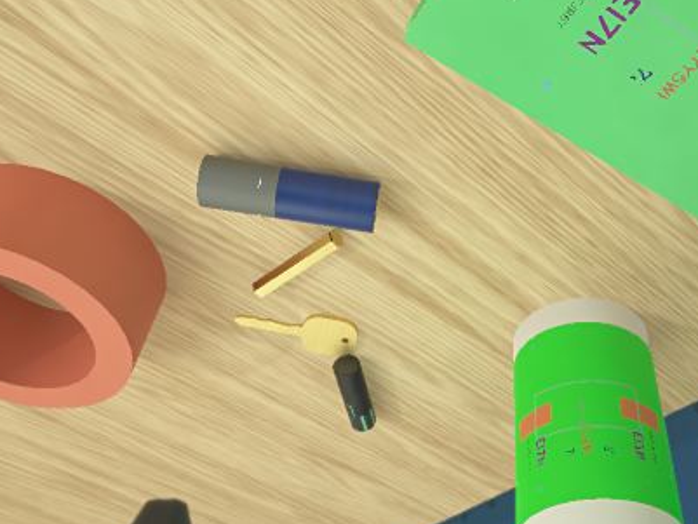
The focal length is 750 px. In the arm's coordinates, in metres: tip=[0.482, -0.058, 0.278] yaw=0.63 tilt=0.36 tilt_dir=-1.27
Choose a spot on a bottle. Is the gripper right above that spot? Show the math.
Bottle: pixel (594, 467)
Spot straight below the gripper: above the picture
Error right in the picture ≈ 0.046 m
Error up in the picture ≈ -0.158 m
Picture right, in the arm's axes = (cos(yaw), sin(yaw)) = (cos(0.63), sin(0.63)) = (0.808, 0.589)
Picture up, in the arm's axes = (-sin(yaw), cos(yaw)) = (-0.589, 0.808)
Move = error right · picture right + error up · picture up = 0.046 · (0.808, 0.589) + (-0.158) · (-0.589, 0.808) = (0.130, -0.101) m
Target = tip + move = (0.482, -0.058) + (0.130, -0.101) = (0.612, -0.159) m
Length of the move = √(0.130² + (-0.101)²) = 0.165 m
Lined up (within 0.02 m)? 0.165 ≥ 0.02, so no
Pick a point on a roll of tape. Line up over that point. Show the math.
Roll of tape: pixel (40, 251)
Spot straight below the gripper: above the picture
Error right in the picture ≈ -0.170 m
Error up in the picture ≈ -0.103 m
Picture right, in the arm's axes = (cos(yaw), sin(yaw)) = (cos(0.63), sin(0.63)) = (0.808, 0.589)
Picture up, in the arm's axes = (-sin(yaw), cos(yaw)) = (-0.589, 0.808)
Move = error right · picture right + error up · picture up = -0.170 · (0.808, 0.589) + (-0.103) · (-0.589, 0.808) = (-0.077, -0.183) m
Target = tip + move = (0.482, -0.058) + (-0.077, -0.183) = (0.405, -0.241) m
Length of the move = √((-0.077)² + (-0.183)²) = 0.199 m
Lined up already (within 0.02 m)? 0.199 ≥ 0.02, so no
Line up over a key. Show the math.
Key: pixel (314, 331)
Spot straight below the gripper: above the picture
Error right in the picture ≈ -0.079 m
Error up in the picture ≈ -0.187 m
Picture right, in the arm's axes = (cos(yaw), sin(yaw)) = (cos(0.63), sin(0.63)) = (0.808, 0.589)
Picture up, in the arm's axes = (-sin(yaw), cos(yaw)) = (-0.589, 0.808)
Move = error right · picture right + error up · picture up = -0.079 · (0.808, 0.589) + (-0.187) · (-0.589, 0.808) = (0.046, -0.198) m
Target = tip + move = (0.482, -0.058) + (0.046, -0.198) = (0.528, -0.256) m
Length of the move = √(0.046² + (-0.198)²) = 0.203 m
Lined up already (within 0.02 m)? 0.203 ≥ 0.02, so no
